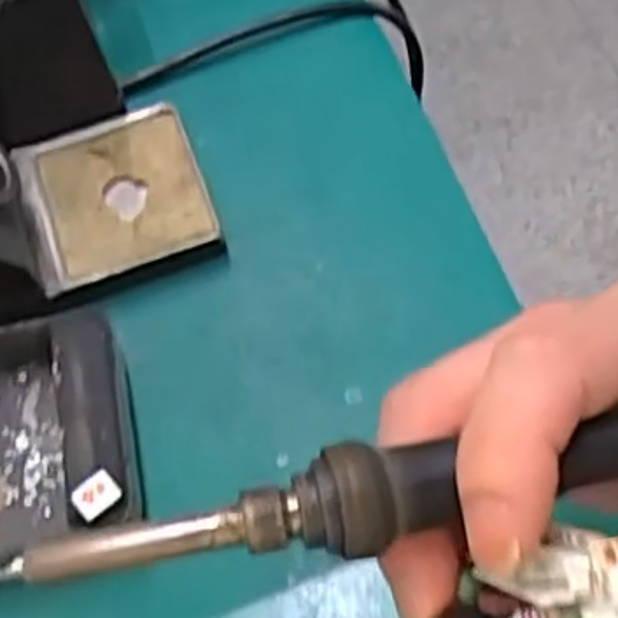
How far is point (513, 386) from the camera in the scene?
191mm

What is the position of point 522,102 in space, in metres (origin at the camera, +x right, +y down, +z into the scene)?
(0.271, -0.262, 1.266)

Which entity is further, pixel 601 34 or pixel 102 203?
pixel 601 34

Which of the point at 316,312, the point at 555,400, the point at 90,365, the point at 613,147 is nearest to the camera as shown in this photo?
the point at 555,400

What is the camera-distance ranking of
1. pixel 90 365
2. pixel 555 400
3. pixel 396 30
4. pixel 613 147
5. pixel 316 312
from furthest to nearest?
1. pixel 613 147
2. pixel 396 30
3. pixel 316 312
4. pixel 90 365
5. pixel 555 400

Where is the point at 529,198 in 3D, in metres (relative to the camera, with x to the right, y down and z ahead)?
(0.271, -0.136, 1.231)

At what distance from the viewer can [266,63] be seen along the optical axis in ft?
1.406

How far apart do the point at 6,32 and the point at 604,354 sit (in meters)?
0.248

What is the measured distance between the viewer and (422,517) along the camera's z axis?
0.654 feet

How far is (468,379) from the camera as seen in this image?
223mm

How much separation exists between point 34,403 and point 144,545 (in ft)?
0.596

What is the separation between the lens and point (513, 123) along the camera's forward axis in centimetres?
126.1

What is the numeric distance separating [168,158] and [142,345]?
0.255 feet

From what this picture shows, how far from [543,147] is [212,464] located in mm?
999

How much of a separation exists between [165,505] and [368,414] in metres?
0.077

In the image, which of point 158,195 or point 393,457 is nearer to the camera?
point 393,457

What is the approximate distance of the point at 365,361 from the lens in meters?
0.365

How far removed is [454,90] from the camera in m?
1.285

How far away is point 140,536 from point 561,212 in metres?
1.086

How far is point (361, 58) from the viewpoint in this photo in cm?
43.8

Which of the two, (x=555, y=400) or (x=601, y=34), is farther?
(x=601, y=34)

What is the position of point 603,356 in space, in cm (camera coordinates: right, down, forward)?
(5.8, 0.9, 19.9)

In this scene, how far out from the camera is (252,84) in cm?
42.5
